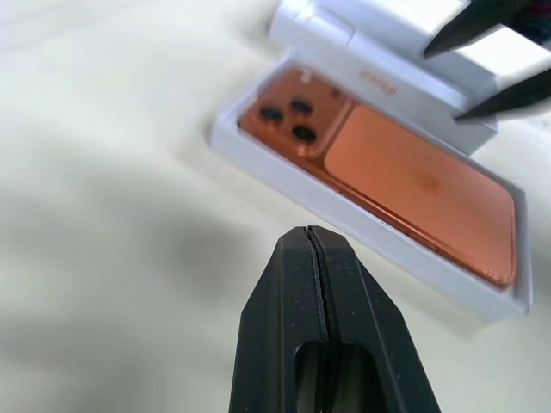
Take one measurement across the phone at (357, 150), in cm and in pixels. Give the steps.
Actual size ≈ 15.4 cm
Edge pixels: (261, 91), (514, 246)
Size in the image = √((514 - 261)² + (246 - 91)²) = 297 px
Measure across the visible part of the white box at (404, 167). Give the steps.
Actual size ≈ 17.9 cm
Edge pixels: (260, 77), (529, 246)
Size in the image = √((529 - 260)² + (246 - 77)²) = 318 px
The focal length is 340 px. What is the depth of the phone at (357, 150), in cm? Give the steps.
Depth = focal length · actual size / size in the image = 340 · 15.4 / 297 = 17.6 cm
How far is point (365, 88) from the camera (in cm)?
25.8
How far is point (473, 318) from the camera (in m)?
0.177
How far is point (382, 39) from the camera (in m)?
0.307
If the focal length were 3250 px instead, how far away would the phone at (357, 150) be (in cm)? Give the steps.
Depth = focal length · actual size / size in the image = 3250 · 15.4 / 297 = 168.5 cm
